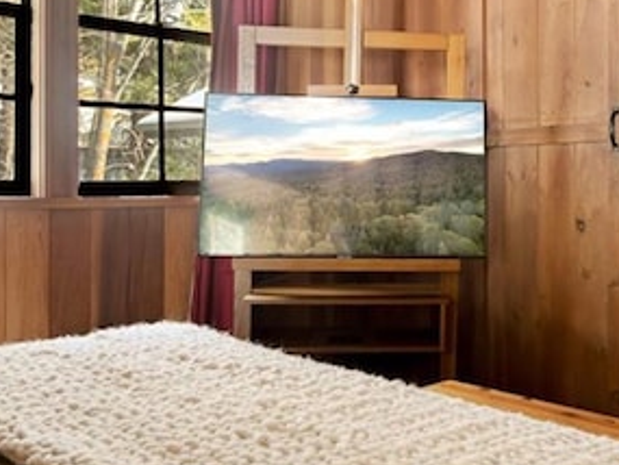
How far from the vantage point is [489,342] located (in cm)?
338

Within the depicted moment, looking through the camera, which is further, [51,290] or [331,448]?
[51,290]

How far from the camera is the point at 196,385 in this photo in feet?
4.26

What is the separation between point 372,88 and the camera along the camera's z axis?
3.18 m

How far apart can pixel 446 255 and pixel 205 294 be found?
1085mm

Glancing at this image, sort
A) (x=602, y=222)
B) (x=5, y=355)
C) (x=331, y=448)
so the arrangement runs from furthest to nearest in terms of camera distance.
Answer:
1. (x=602, y=222)
2. (x=5, y=355)
3. (x=331, y=448)

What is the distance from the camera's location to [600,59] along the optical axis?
2796 millimetres

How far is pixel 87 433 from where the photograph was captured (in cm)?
108

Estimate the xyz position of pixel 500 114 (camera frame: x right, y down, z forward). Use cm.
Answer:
(82, -51, 324)

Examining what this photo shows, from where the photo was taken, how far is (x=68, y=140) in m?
3.20

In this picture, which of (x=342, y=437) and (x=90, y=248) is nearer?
(x=342, y=437)

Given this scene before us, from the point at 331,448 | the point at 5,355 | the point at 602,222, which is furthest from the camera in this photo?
the point at 602,222

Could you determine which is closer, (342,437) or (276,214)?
(342,437)

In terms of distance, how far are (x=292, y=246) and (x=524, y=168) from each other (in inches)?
40.3

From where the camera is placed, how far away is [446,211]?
9.64 feet

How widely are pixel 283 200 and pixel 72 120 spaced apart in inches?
36.4

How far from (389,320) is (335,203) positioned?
0.83 metres

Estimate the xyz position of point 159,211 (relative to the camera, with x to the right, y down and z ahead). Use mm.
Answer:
(-618, -96, 3452)

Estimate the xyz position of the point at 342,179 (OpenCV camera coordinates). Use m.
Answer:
(0.13, -0.20, 2.93)

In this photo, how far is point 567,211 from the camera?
2.98m

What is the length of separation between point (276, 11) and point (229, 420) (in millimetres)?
2797

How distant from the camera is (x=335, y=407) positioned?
3.79ft

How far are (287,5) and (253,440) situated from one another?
118 inches
